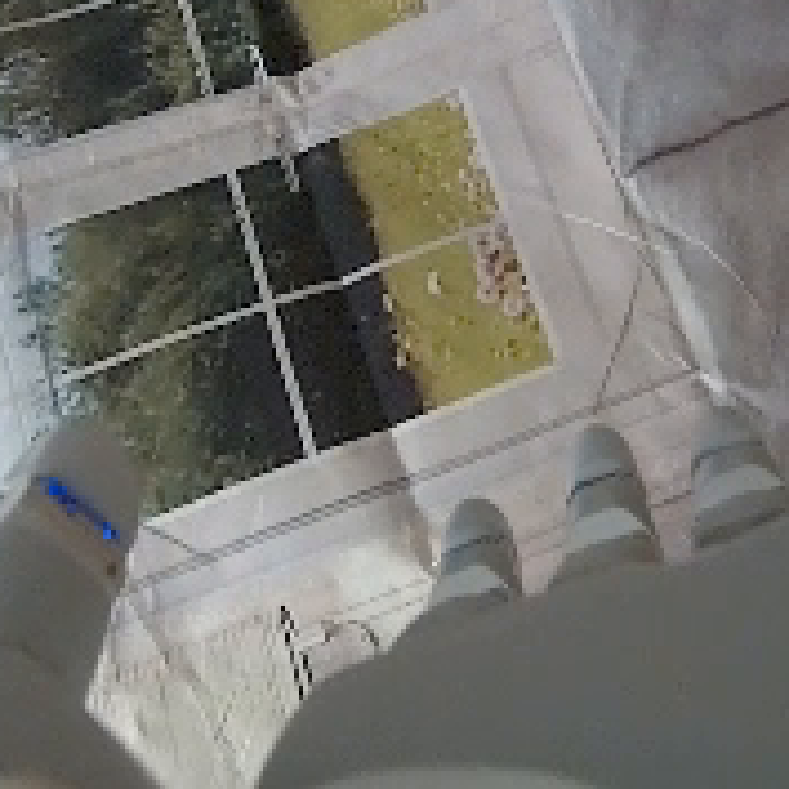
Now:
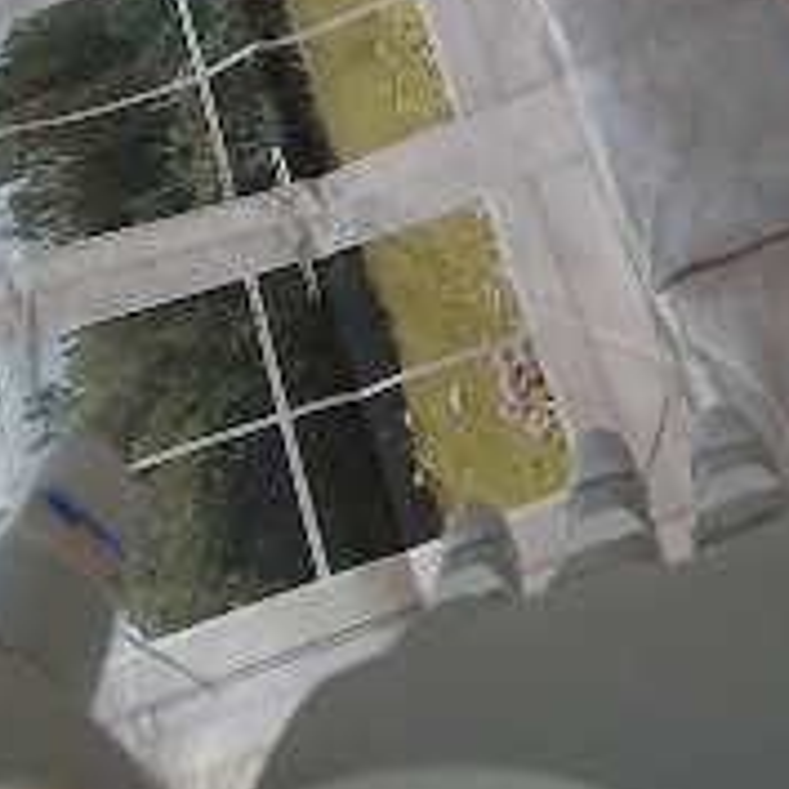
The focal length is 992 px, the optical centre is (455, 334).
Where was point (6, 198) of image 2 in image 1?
out of view
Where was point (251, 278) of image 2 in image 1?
[233, 173]
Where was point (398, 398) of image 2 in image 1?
[378, 285]
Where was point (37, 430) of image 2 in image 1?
[30, 323]
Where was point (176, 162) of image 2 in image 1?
[153, 61]
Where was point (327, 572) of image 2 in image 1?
[314, 450]
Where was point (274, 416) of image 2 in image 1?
[258, 305]
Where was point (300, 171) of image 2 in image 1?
[277, 67]
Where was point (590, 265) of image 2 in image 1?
[561, 151]
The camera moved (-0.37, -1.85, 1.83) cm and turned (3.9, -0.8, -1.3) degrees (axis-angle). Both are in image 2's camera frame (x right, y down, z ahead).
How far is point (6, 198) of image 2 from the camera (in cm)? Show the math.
In image 1: out of view, so can't triangulate
Depth by eye ~ 51.7 cm
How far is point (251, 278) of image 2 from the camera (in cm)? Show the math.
In image 1: (233, 173)
Lens distortion: small, but non-square pixels can throw off triangulation
Depth by eye ~ 50.2 cm
